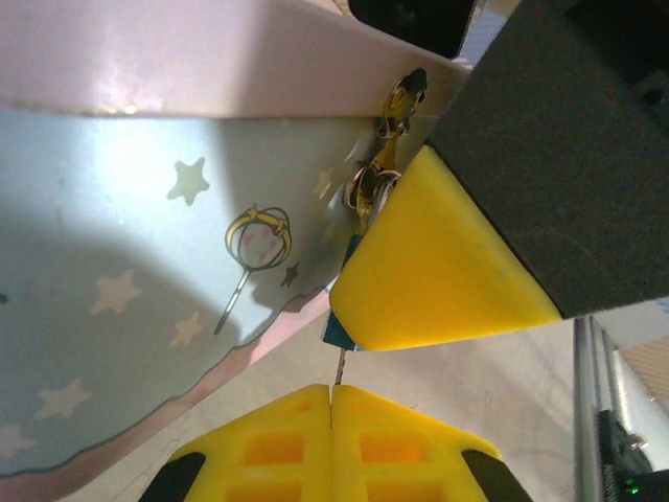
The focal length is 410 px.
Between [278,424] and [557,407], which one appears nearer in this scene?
[278,424]

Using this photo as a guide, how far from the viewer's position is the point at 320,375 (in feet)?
0.627

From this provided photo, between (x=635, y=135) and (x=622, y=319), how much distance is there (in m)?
0.637

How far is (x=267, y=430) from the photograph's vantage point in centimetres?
7.1

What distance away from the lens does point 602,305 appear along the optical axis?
63mm

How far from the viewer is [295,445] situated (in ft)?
0.234

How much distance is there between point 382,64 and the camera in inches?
2.96

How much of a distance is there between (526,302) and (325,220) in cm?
4.5

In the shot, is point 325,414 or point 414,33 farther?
point 414,33

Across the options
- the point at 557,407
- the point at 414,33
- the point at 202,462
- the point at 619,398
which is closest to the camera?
the point at 202,462

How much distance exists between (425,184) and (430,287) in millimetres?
17

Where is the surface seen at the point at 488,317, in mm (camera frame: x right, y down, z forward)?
(26, 11, 67)

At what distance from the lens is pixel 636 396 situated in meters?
0.512

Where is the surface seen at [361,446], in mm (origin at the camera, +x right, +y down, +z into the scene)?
(5, 32, 68)

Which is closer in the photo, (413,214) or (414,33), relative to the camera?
(413,214)

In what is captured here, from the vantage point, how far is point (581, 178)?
6.3 cm

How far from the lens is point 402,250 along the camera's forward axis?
7.2 cm

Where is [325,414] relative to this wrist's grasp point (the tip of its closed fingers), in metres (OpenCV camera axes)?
(-0.001, -0.005, -0.018)

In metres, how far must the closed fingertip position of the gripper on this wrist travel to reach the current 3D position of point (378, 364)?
0.135

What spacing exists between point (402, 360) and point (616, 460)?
251 mm

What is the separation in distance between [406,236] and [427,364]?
0.201 metres

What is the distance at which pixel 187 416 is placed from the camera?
0.142m

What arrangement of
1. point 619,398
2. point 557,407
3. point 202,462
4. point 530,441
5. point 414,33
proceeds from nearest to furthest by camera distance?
1. point 202,462
2. point 414,33
3. point 530,441
4. point 557,407
5. point 619,398

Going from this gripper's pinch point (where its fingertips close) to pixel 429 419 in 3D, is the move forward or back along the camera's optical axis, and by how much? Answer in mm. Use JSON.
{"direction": "back", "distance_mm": 19}

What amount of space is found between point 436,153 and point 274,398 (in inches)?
5.22

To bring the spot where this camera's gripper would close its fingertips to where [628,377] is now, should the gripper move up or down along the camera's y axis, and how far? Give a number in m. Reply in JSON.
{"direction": "down", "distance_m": 0.129}

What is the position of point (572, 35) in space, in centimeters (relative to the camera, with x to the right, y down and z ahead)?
(3.7, -3.3, 6.2)
